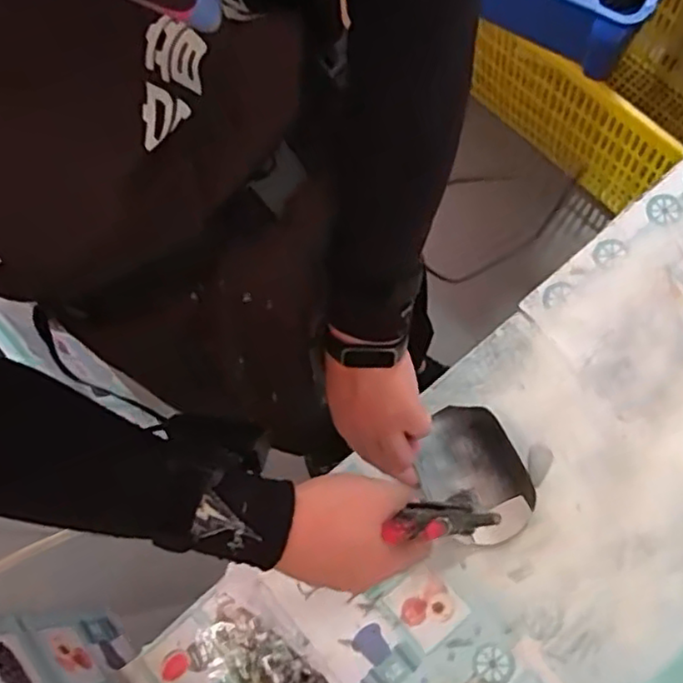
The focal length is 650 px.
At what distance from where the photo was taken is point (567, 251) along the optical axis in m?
1.52

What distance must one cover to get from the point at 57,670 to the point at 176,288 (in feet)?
1.28

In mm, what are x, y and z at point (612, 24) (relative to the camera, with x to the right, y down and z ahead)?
(470, -540, 1105)

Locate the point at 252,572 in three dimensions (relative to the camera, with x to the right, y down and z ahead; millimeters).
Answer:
(-85, 232, 644)

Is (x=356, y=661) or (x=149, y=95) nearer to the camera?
(x=149, y=95)

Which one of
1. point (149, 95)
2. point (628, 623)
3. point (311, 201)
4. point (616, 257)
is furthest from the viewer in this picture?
point (616, 257)

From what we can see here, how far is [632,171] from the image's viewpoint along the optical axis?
1.36 m

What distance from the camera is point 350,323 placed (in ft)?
1.73

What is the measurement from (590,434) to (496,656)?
9.52 inches

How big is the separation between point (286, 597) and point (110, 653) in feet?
0.67

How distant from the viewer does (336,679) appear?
0.61 m

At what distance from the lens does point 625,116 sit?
1.23m

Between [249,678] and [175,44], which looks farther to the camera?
[249,678]

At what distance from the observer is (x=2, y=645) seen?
0.56 meters

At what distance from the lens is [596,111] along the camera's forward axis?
4.286 ft

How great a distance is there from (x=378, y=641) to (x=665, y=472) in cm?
33.7

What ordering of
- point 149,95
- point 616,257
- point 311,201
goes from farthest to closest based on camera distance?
point 616,257
point 311,201
point 149,95

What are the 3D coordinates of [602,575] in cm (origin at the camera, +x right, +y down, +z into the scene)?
(25.9, 23.3, 60.5)

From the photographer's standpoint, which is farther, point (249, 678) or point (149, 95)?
point (249, 678)

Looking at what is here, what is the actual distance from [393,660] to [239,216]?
0.44 meters

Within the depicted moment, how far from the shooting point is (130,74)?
0.31m

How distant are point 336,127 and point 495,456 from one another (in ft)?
1.14

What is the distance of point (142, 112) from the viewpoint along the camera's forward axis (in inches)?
12.31
